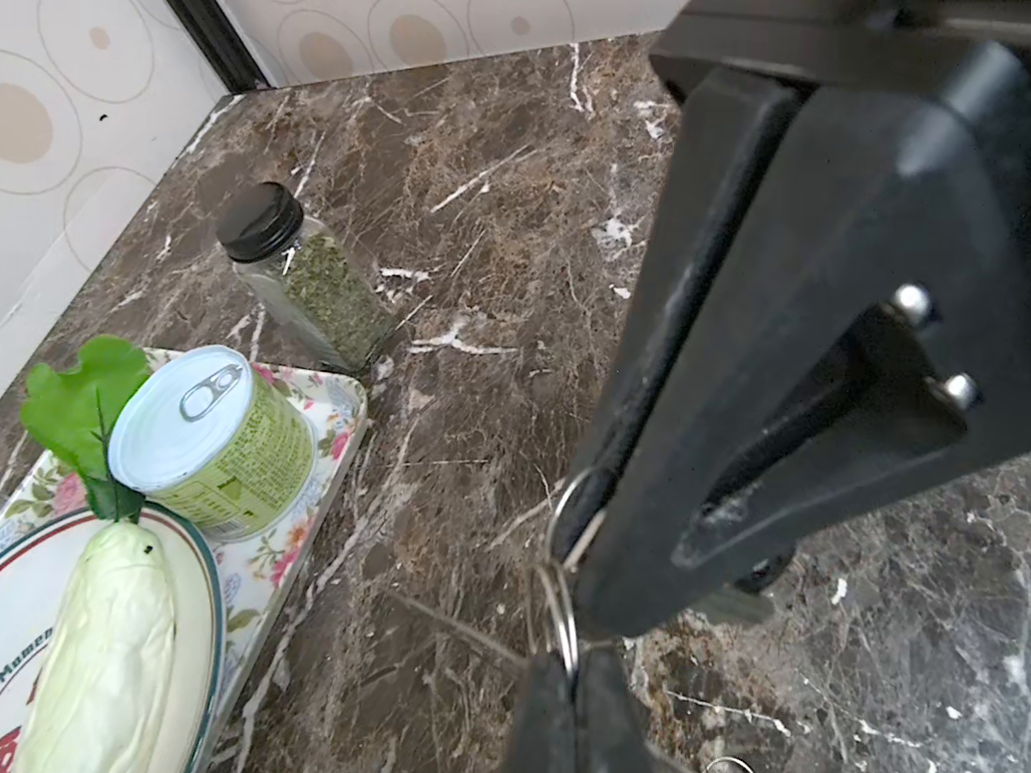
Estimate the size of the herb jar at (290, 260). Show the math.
Physical size ≈ 11.5 cm
Edge pixels: (237, 194), (372, 361)
Size in the image = √((372 - 237)² + (361 - 194)²) = 215 px
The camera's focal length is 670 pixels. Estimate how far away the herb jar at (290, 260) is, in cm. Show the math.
Depth = focal length × physical size / size in the image = 670 × 11.5 / 215 = 35.8 cm
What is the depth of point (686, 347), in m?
0.10
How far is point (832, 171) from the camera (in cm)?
8.2
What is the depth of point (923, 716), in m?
0.23
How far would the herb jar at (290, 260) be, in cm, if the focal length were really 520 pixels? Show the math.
Depth = focal length × physical size / size in the image = 520 × 11.5 / 215 = 27.8 cm
